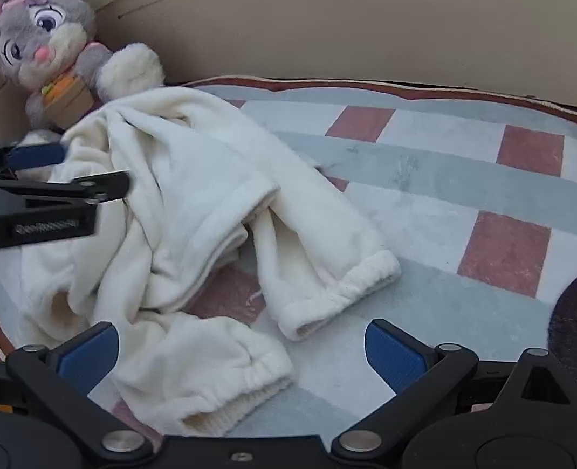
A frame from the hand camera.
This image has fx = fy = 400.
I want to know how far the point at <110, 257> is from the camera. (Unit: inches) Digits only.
13.9
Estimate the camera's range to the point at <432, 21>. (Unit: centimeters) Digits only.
39.6
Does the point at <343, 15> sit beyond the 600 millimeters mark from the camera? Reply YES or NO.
NO
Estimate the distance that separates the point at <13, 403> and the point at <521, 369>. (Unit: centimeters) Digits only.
11.9
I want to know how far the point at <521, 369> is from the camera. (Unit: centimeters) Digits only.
8.1
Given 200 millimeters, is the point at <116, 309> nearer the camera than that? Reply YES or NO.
NO
